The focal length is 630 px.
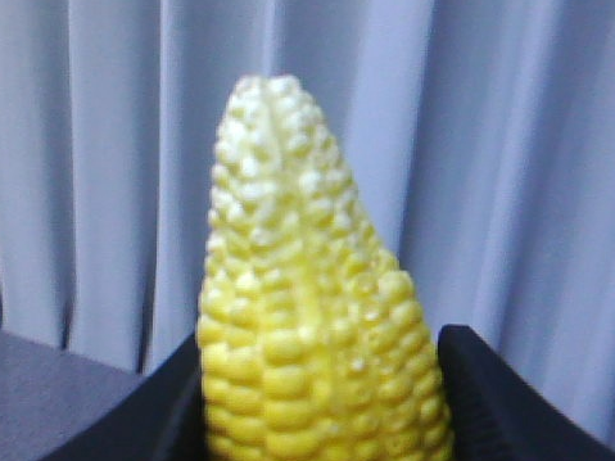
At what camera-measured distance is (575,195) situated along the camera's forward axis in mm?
606

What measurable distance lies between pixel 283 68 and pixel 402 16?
0.451 feet

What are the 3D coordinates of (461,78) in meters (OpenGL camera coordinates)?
(0.151, 0.149, -0.615)

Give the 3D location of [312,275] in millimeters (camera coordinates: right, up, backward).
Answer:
(1, -6, -90)

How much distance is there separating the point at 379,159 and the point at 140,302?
0.409 m

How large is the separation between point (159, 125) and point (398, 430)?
2.322 feet

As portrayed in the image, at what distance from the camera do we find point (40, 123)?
83.9 centimetres

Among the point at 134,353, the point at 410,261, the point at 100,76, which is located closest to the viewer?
the point at 410,261

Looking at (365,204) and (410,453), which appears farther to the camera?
(365,204)

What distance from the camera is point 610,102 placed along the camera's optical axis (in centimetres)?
56.8

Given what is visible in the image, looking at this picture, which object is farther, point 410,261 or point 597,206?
point 410,261

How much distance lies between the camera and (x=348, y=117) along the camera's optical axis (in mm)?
661

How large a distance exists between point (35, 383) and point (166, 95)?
0.434m

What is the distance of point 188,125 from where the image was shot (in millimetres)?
747

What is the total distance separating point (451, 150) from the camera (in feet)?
2.105

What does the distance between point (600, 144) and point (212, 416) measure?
1.901 ft

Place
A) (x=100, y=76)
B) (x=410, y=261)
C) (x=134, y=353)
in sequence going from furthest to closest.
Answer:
(x=134, y=353), (x=100, y=76), (x=410, y=261)

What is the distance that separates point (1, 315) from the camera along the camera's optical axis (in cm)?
98.9

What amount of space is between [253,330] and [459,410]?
0.113 feet

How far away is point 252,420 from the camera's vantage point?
8.3 cm

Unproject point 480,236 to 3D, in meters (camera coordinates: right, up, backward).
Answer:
(0.179, -0.007, -0.649)

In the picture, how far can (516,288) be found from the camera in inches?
26.24

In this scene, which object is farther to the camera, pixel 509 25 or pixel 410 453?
pixel 509 25
